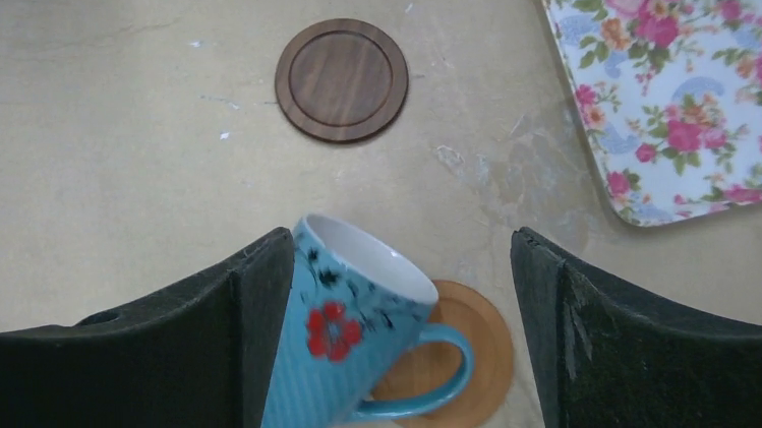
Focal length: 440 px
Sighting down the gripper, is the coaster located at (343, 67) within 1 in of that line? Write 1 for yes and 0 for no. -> 0
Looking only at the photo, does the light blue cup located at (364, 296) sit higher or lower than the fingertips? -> In the photo, the light blue cup located at (364, 296) appears lower than the fingertips.
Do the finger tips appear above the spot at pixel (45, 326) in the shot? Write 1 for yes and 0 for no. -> 1.
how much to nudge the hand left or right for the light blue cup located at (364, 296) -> 0.7 in left or so.
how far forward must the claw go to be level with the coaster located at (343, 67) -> About 6.7 in.
